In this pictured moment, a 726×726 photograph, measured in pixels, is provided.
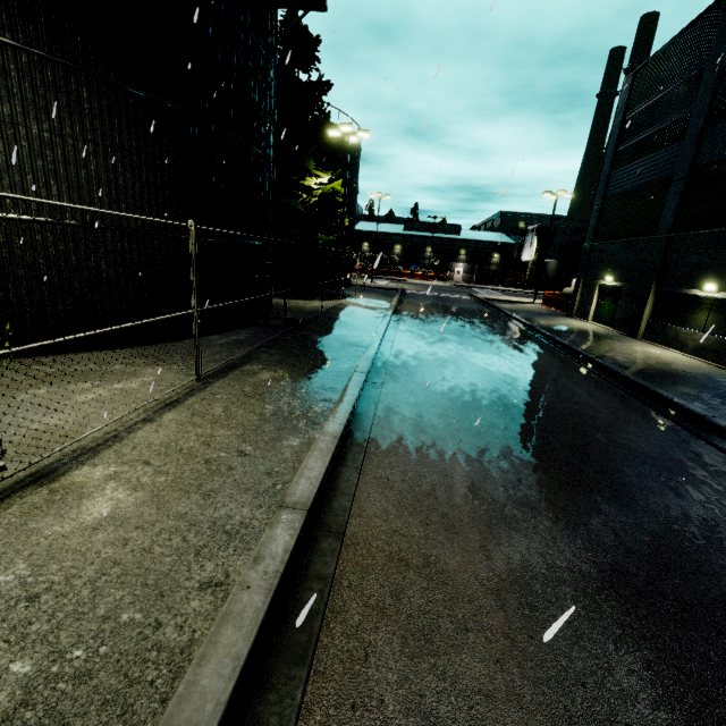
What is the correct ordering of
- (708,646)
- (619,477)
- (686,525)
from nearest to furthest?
(708,646) < (686,525) < (619,477)

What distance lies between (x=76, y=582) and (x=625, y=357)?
58.8 feet

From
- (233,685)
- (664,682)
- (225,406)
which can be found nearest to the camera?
(233,685)

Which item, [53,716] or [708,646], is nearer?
[53,716]

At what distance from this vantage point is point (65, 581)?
10.5 feet

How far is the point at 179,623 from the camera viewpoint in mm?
3066

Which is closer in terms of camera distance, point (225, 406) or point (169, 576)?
point (169, 576)

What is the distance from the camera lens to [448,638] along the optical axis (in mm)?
2963

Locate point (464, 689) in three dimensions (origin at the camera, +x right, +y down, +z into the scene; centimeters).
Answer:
(73, 235, 262)

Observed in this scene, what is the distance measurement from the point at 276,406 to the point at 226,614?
464 cm

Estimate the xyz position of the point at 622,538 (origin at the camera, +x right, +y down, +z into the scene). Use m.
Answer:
(3.07, 2.08, 4.30)

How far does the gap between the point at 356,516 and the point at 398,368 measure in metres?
6.38

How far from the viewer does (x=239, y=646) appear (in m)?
2.48

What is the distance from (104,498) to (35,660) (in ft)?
5.52

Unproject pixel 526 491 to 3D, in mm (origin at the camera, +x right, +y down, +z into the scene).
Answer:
(2277, 1789, 5043)

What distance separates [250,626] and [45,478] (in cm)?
338

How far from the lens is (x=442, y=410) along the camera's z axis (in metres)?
7.62

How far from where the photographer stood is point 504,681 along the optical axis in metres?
2.69

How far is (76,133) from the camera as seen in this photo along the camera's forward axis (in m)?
7.76

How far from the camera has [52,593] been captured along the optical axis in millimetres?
3100

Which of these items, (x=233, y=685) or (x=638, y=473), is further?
(x=638, y=473)

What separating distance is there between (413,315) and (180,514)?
17787 mm

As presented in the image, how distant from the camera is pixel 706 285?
15031 mm
